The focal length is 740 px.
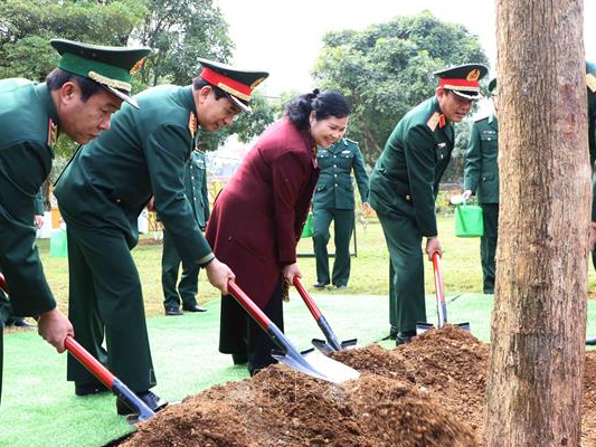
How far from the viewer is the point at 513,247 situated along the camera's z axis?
7.93 ft

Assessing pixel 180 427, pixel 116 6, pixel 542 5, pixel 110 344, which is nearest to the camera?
pixel 542 5

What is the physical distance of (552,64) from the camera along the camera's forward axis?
7.55 feet

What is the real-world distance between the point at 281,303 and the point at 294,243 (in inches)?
18.0

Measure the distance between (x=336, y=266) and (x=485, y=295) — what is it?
2200mm

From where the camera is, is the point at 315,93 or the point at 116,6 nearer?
the point at 315,93

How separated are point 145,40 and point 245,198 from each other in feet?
50.4

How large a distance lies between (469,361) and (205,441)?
79.1 inches

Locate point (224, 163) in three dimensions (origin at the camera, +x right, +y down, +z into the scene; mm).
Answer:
(-4079, -3305, 40924)

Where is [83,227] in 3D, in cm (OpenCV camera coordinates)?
(-106, 2, 365)

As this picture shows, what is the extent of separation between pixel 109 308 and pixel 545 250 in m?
2.19

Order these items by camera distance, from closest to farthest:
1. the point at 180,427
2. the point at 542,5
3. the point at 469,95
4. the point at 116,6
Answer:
the point at 542,5 < the point at 180,427 < the point at 469,95 < the point at 116,6

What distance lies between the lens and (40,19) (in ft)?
48.2

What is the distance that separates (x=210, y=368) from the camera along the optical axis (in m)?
4.76

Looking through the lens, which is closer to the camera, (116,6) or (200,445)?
(200,445)

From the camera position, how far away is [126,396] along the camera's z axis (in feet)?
9.61

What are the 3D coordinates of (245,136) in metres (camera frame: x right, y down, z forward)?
(-1.62, -2.67, 22.81)

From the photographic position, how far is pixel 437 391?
3.85 metres

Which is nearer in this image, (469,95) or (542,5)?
(542,5)

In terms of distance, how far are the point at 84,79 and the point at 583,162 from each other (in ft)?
5.77

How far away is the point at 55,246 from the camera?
13.4 metres

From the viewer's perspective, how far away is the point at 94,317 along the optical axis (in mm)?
4151

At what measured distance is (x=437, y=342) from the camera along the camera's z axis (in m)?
4.38
